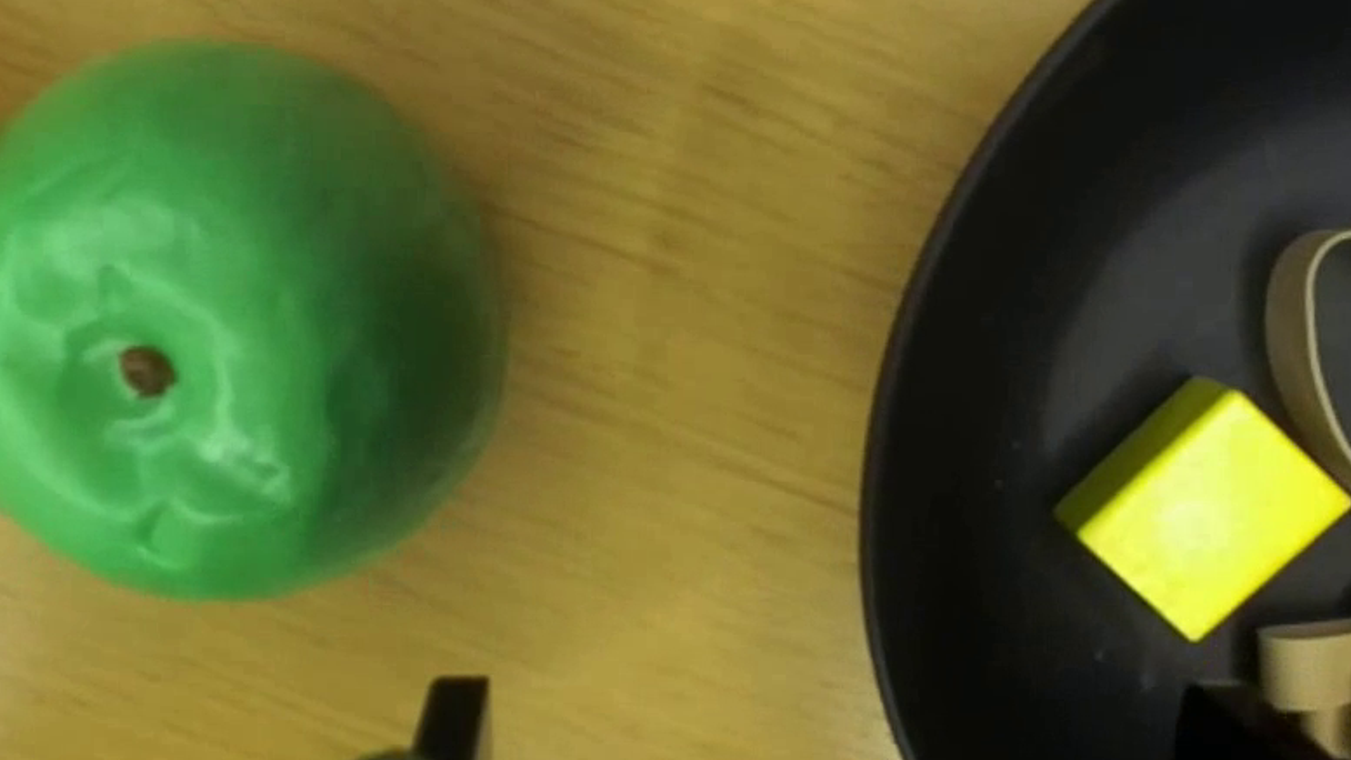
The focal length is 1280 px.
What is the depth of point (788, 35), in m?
0.20
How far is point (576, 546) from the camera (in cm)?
23.6
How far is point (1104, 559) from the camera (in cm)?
21.3
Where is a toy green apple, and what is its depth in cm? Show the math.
Position in the image: (216, 338)
Endpoints: (13, 124), (415, 526)
Apparent span = √((415 − 13)² + (526 − 124)²) = 569 px
True span ≈ 7.3 cm
Depth = focal length × true span / apparent span = 1280 × 7.3 / 569 = 16.4 cm
